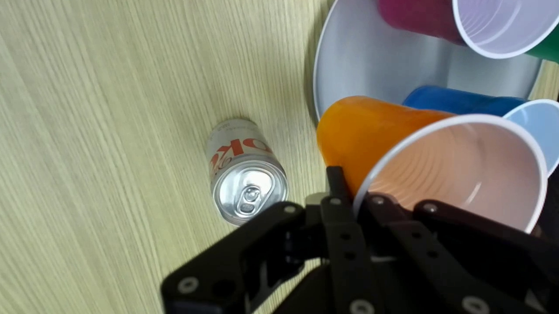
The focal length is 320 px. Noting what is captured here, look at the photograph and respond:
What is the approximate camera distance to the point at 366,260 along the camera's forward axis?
0.087 metres

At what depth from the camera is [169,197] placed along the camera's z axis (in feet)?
1.089

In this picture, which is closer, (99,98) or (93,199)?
(99,98)

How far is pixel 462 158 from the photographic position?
0.188 meters

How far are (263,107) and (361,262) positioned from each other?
0.246m

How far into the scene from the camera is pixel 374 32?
12.10 inches

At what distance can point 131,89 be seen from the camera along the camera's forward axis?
0.929 ft

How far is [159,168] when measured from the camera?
12.49 inches

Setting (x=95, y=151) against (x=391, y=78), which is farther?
(x=391, y=78)

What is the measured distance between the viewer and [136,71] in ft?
0.913

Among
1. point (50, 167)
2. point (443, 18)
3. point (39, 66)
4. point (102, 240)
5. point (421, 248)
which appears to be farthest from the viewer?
point (102, 240)

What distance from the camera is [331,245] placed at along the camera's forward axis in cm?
9.4

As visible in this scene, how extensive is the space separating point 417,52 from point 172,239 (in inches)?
12.86

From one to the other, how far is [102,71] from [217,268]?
24.8 cm

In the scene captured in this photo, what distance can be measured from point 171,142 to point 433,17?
24.4cm

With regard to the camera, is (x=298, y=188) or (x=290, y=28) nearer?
(x=290, y=28)

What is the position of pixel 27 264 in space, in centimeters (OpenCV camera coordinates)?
(-25.8, 10.9, 32.6)

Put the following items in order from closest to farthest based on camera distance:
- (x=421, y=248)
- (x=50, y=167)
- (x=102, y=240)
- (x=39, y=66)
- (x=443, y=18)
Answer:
(x=421, y=248), (x=443, y=18), (x=39, y=66), (x=50, y=167), (x=102, y=240)

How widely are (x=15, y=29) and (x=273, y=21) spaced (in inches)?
7.99

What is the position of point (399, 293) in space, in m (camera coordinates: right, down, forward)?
(0.031, 0.036, 0.084)

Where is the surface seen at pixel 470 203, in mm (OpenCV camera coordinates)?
(109, 27, 185)

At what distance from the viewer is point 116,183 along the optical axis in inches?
12.35

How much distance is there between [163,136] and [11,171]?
0.135 m
